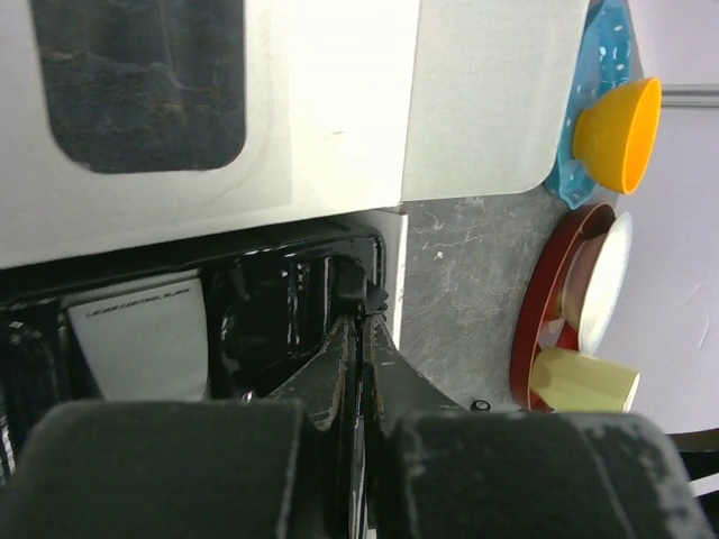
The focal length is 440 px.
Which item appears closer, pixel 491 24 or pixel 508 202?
pixel 491 24

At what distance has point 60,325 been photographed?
0.109 metres

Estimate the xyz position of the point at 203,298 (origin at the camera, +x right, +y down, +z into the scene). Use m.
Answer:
(-0.052, 0.009, 0.142)

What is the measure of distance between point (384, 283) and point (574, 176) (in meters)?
0.378

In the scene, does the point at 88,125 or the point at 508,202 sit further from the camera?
the point at 508,202

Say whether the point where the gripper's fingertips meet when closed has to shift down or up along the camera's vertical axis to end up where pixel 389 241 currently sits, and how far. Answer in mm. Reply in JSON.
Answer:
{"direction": "up", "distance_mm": 31}

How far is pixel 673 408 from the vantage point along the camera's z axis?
66.2 cm

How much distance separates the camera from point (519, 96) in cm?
15.6

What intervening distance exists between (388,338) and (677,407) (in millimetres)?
738

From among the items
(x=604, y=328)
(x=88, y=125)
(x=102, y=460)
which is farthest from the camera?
(x=604, y=328)

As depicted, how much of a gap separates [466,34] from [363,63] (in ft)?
0.139

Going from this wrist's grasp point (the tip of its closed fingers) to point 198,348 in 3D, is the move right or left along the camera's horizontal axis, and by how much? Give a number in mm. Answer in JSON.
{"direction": "left", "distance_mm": 52}

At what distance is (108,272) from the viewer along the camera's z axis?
0.362 ft

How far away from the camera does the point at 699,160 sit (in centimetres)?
68.5

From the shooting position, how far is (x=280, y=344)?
0.545 feet

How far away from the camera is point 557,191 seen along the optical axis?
430 mm

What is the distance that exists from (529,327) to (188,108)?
42.2cm

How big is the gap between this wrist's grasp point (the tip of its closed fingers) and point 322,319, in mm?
31

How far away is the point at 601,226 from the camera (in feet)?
1.940

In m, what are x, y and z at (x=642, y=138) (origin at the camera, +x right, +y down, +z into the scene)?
(0.290, -0.140, 0.459)

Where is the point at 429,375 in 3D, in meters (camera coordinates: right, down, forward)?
(0.053, 0.087, 0.369)

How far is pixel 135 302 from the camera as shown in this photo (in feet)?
0.410

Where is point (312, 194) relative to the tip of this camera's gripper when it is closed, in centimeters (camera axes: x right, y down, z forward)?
(-1.5, -4.3, -1.0)

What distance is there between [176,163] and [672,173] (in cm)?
78.8

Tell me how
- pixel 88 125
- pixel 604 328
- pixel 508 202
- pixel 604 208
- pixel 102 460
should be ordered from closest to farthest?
pixel 102 460 < pixel 88 125 < pixel 508 202 < pixel 604 208 < pixel 604 328

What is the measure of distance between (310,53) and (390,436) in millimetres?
114
